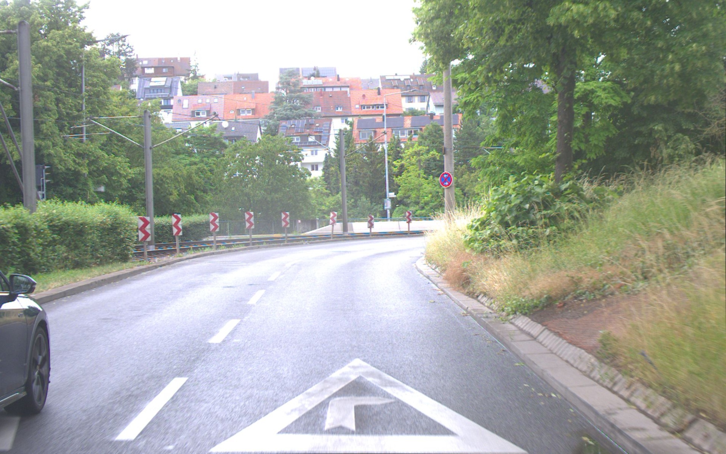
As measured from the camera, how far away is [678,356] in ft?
31.3

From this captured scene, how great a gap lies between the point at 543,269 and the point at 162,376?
7.16 metres

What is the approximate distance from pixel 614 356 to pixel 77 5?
67124mm

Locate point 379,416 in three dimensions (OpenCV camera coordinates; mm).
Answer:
(143, 1454, 9772)

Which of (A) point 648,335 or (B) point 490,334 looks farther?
(B) point 490,334

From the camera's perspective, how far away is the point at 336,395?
10941 millimetres

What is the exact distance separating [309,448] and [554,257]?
11.0 m

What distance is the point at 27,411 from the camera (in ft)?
28.9

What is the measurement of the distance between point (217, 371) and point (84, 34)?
62397 millimetres

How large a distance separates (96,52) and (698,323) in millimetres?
67133

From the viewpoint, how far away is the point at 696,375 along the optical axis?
8645 mm

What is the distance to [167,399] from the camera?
10.6m

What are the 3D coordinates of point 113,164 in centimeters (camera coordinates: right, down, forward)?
(-1390, -326, 7284)

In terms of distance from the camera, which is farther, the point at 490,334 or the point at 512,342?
the point at 490,334

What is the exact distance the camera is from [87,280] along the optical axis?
25041 millimetres

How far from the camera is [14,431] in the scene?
341 inches

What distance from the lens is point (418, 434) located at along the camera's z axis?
9061 millimetres

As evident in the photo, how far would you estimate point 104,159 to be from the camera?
72.3 m

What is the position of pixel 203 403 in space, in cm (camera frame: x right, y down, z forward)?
(-126, 145, 1043)

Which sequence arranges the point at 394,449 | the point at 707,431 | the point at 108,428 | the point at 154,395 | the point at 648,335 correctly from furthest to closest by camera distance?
the point at 154,395 → the point at 648,335 → the point at 108,428 → the point at 394,449 → the point at 707,431

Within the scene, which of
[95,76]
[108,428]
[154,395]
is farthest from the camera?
[95,76]

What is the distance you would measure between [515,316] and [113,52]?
2509 inches

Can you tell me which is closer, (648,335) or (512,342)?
(648,335)
